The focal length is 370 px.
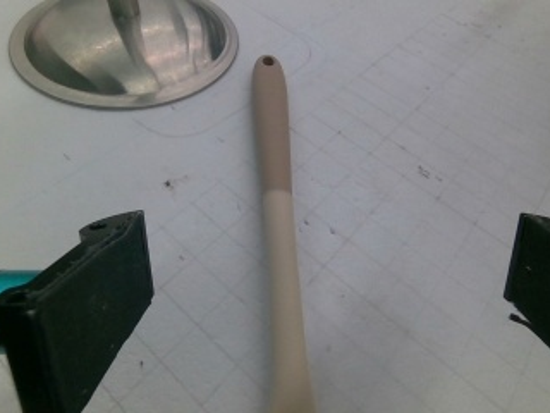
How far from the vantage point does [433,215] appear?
0.659ft

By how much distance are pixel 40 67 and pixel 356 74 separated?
0.676ft

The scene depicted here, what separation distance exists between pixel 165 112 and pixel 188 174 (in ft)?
0.165

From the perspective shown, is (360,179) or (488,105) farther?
(488,105)

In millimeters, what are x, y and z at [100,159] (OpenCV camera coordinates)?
(-93, -25, 202)

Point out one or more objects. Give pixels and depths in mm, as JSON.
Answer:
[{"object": "spatula", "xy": [281, 233], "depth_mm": 185}]

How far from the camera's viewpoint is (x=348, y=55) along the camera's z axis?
279 millimetres

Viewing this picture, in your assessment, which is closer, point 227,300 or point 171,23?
point 227,300

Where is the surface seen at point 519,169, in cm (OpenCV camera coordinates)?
(15.5, -2.3, 22.9)

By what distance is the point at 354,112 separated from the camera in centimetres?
24.3

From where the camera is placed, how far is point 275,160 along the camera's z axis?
20.6 cm

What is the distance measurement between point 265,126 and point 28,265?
136mm

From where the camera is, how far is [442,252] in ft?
0.619

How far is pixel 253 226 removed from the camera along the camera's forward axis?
187 mm

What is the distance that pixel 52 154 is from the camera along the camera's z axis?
0.201 metres

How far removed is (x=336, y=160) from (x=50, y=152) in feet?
0.511

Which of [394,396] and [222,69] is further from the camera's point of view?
[222,69]

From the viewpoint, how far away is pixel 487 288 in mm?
179
